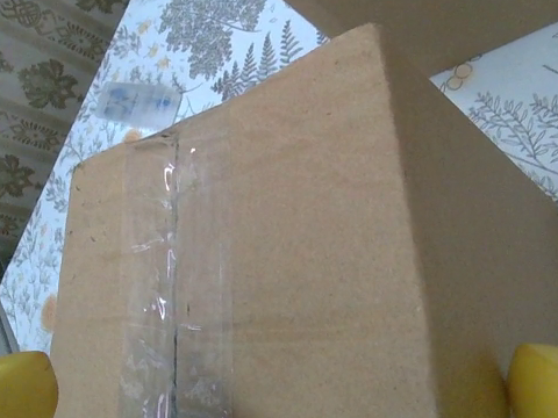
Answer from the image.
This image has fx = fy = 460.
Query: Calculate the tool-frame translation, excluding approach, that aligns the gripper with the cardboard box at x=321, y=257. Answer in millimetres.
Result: You'd move 8 mm right and 23 mm up.
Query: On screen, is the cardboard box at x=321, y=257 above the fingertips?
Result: Yes.
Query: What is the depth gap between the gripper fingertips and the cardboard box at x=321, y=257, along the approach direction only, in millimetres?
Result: Around 7 mm to go.
